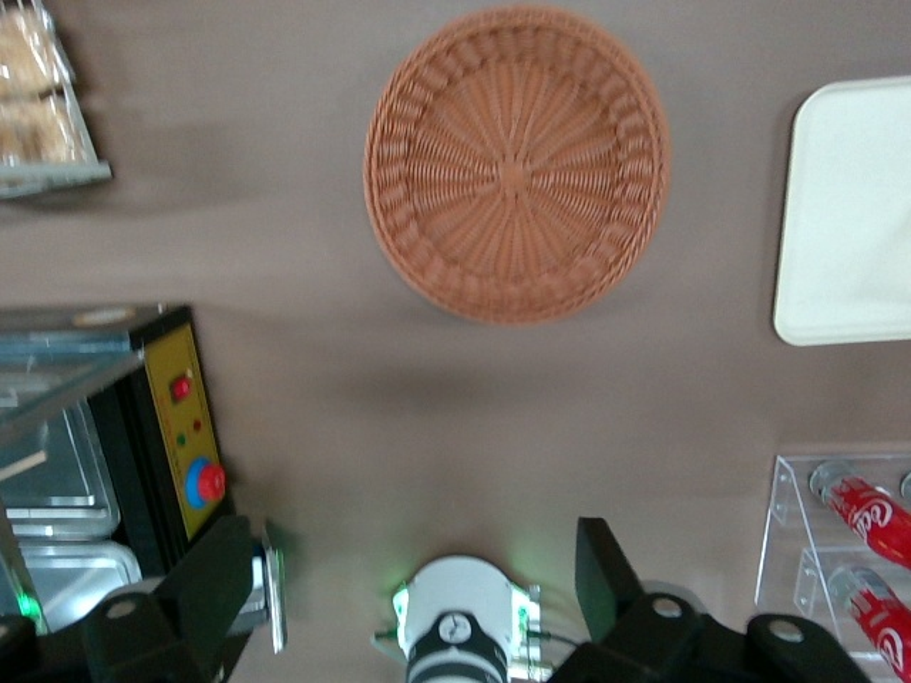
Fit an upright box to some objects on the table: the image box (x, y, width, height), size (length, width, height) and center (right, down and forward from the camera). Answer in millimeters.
1. round wicker basket: [364, 6, 306, 317]; [282, 282, 59]; [59, -165, 556] mm

